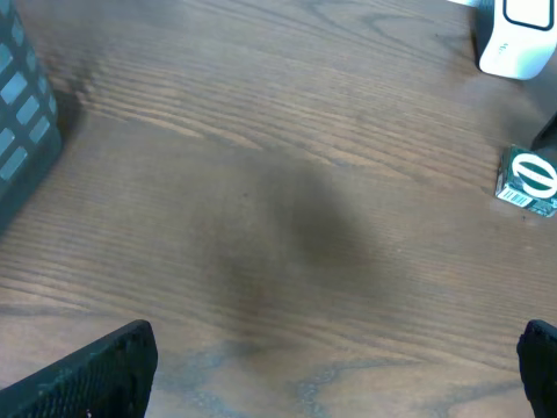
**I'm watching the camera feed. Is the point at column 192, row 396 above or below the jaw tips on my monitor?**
Below

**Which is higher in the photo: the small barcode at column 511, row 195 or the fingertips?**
The small barcode at column 511, row 195

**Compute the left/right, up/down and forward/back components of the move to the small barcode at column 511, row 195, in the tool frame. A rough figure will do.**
19 cm right / 9 cm down / 30 cm forward

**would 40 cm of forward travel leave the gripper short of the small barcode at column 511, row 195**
No

